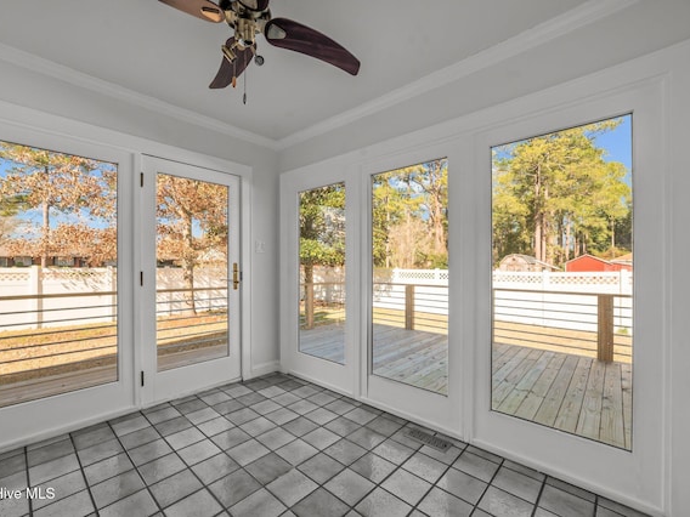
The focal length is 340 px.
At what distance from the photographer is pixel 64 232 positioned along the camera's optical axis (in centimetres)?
242

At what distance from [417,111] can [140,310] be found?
2737 mm

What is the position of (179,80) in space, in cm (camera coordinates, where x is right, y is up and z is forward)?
(-126, 135, 253)

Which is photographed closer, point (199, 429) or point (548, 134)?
point (548, 134)

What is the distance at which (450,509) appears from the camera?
171 centimetres

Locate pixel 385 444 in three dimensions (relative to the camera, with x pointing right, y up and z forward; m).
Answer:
(0.27, -1.26, 2.30)

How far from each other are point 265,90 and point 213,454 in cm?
266

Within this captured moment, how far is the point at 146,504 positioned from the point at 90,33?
2.67m

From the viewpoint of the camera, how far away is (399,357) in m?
2.82

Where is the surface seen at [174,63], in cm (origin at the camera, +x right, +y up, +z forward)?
(-119, 135, 232)

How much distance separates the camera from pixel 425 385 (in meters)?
2.61

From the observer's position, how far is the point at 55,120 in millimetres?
2318

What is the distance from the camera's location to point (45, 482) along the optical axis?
72.0 inches

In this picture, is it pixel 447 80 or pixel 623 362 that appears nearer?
pixel 623 362

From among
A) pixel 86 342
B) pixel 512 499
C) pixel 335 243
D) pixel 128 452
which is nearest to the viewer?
pixel 512 499

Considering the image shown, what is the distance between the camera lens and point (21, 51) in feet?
6.95

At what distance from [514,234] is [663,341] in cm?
88

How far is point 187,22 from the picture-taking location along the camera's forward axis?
6.35 ft

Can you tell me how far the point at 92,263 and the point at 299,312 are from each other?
6.11ft

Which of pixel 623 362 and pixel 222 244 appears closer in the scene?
pixel 623 362

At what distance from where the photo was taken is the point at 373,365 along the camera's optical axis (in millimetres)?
2950

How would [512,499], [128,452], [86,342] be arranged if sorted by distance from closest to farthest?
[512,499] → [128,452] → [86,342]

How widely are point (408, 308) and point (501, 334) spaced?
0.71 metres
